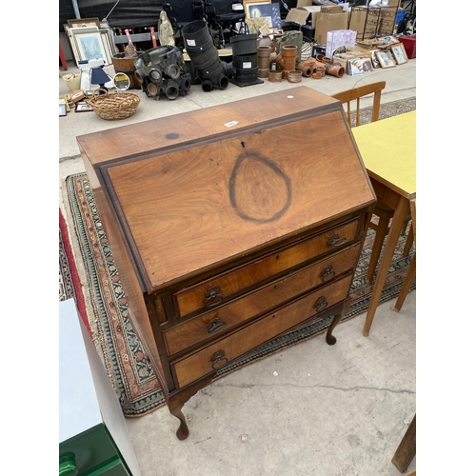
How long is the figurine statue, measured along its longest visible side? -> roughly 0.32m
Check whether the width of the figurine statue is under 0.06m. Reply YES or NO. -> NO
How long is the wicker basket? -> roughly 0.37m
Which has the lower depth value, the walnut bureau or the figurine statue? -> the walnut bureau
